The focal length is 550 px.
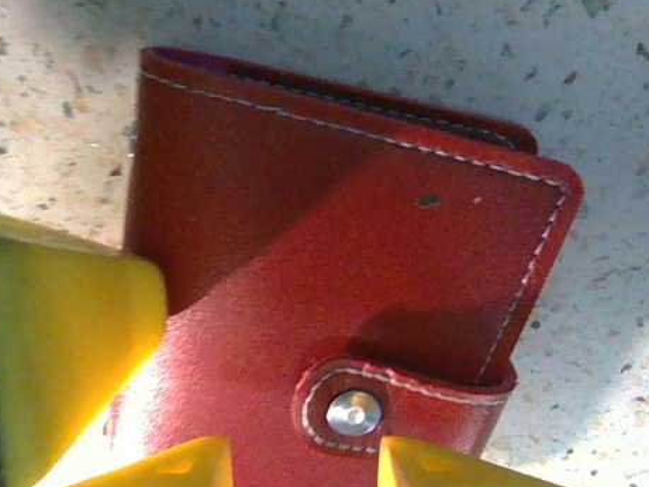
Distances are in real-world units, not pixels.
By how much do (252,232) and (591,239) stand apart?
66mm

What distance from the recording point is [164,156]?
0.092 m

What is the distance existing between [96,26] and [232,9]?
0.089 feet

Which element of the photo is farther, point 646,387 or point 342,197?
point 646,387

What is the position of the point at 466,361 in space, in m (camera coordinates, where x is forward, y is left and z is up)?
(0.101, -0.026, -0.021)

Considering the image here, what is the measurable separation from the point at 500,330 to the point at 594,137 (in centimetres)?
3.9

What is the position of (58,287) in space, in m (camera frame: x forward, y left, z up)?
(0.070, 0.035, -0.006)

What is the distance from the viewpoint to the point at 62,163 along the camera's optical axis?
0.376ft

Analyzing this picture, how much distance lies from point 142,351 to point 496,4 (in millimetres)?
84

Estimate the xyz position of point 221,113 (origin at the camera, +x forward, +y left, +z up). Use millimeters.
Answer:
(88, 16, 21)

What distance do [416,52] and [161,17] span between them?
0.047 m

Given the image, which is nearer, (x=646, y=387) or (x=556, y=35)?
(x=556, y=35)

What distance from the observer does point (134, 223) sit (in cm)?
9.9

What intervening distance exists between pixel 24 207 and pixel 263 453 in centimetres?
7.5

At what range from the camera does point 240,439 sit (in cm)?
11.0

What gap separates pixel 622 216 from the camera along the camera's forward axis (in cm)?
10.8

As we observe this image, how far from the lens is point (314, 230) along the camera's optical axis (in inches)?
3.69

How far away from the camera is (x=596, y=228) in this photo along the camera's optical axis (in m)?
0.109

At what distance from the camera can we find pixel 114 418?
114 millimetres

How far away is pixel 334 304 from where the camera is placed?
0.098 metres
